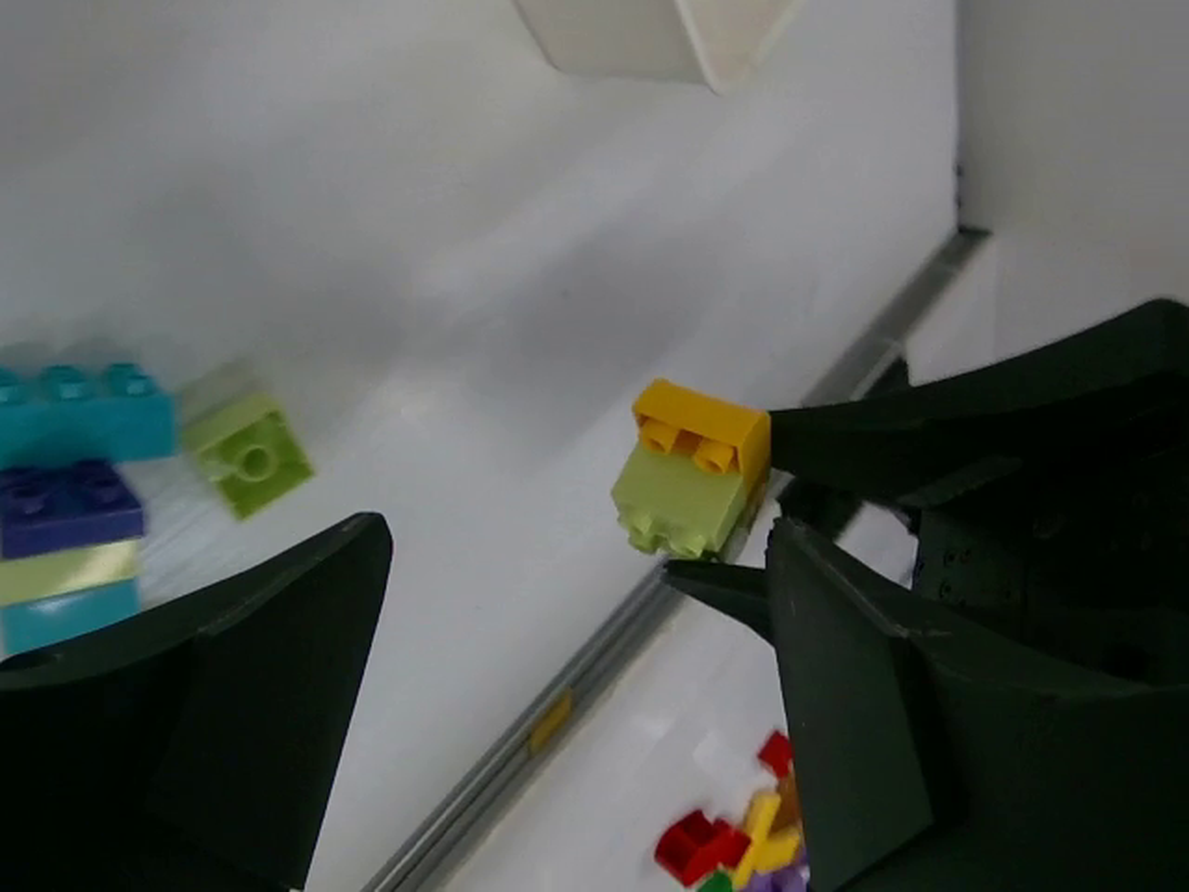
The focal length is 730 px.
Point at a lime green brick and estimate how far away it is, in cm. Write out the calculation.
Location: (246, 450)
Edges: (221, 407), (275, 498)
Span in pixels = sqrt((275 - 221)^2 + (498 - 407)^2) = 106 px
Real span: about 3.6 cm
Distance from the camera = focal length * real span / span in pixels = 730 * 3.6 / 106 = 24.8 cm
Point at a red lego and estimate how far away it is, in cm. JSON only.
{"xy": [777, 762], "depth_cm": 68.6}
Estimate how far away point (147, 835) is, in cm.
7.5
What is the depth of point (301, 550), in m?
0.121
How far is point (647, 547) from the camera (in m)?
0.211
